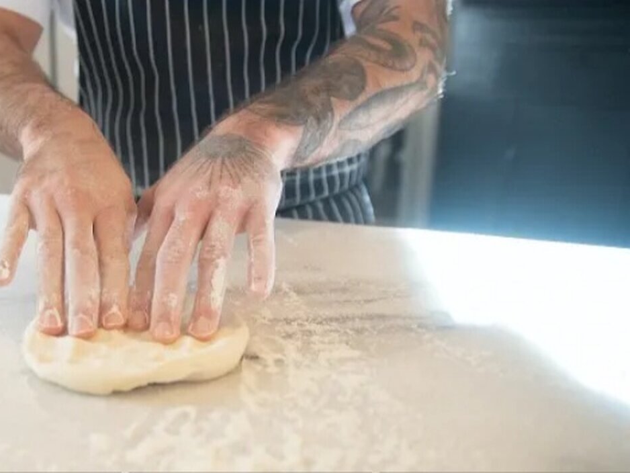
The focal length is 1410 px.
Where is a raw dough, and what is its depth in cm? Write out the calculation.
Position in the image: (129, 359)
Edge pixels: (25, 360), (242, 355)
Size in pixels = √((242 − 25)² + (360 − 355)²) = 217 px
True size ≈ 18.5 cm
Distance = focal length × true size / size in pixels = 1410 × 18.5 / 217 = 120.2 cm
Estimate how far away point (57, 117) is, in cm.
141.9
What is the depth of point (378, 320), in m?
1.322
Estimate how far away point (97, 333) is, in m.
1.240
